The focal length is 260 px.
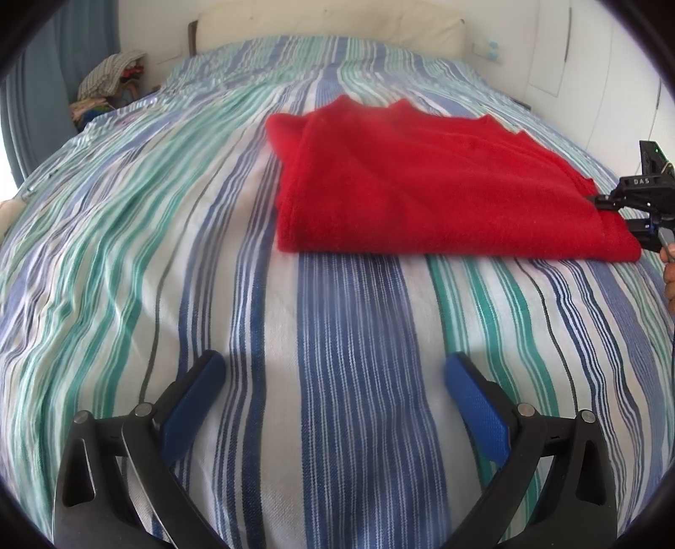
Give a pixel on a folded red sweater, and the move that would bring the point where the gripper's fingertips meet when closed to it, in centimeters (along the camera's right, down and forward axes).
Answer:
(426, 186), offset (5.4, -8.9, 0.7)

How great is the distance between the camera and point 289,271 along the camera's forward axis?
11.2cm

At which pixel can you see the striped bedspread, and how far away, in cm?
(236,253), 11.9 cm

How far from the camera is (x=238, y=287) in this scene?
0.106 metres

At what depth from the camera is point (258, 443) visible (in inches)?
2.66

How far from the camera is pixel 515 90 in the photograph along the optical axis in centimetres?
117.1

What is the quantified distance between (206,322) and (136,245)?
0.081 metres

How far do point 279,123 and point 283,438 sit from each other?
0.221 metres

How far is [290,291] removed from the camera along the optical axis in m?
0.106

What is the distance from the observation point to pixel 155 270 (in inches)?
4.34

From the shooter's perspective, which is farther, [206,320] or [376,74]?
[376,74]

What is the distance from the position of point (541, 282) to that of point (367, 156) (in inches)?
5.33

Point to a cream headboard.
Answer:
[329, 21]

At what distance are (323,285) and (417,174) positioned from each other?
0.097 meters

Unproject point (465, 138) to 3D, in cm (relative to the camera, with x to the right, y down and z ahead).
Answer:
(12.5, -13.5, 20.0)

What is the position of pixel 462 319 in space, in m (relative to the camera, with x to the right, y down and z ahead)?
(0.053, 0.016, 0.099)

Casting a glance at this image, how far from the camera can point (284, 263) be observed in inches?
4.53

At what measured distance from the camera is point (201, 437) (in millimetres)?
67

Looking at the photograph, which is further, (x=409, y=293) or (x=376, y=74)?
(x=376, y=74)

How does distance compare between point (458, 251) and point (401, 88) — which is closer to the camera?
point (458, 251)
